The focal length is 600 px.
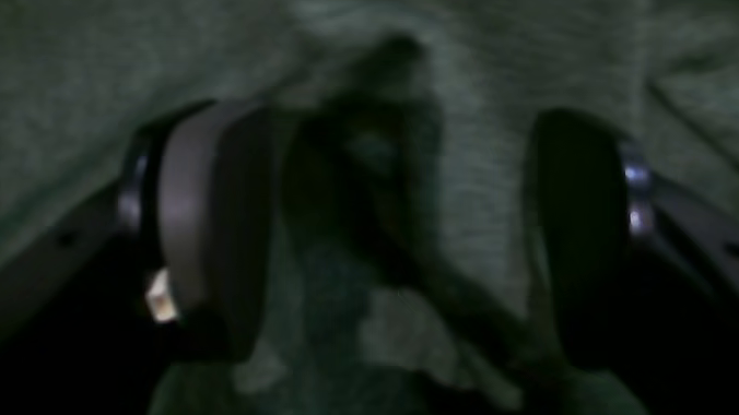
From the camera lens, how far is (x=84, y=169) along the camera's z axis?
11.8 centimetres

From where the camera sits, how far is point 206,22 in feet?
0.375

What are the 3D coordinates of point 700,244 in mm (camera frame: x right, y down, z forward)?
(41, 5, 73)

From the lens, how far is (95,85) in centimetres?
11.6

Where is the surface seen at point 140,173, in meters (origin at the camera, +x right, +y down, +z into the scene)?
(-0.031, -0.005, 0.084)

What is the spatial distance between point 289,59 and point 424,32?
0.084 feet

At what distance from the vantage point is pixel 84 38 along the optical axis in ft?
0.382

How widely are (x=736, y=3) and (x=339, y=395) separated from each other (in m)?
0.108

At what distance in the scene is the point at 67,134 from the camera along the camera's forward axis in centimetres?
11.7

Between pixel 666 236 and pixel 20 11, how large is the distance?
0.395 ft

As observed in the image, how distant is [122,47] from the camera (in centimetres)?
11.6

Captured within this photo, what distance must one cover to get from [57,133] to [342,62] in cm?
5.7

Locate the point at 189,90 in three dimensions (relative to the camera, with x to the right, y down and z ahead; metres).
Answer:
(-0.034, -0.022, 0.115)

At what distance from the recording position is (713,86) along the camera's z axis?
111 millimetres

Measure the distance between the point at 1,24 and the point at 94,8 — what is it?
1.9cm

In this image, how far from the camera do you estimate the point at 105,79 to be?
0.381 ft

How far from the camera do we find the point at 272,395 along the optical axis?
0.404 ft

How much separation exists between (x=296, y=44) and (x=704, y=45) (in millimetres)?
77
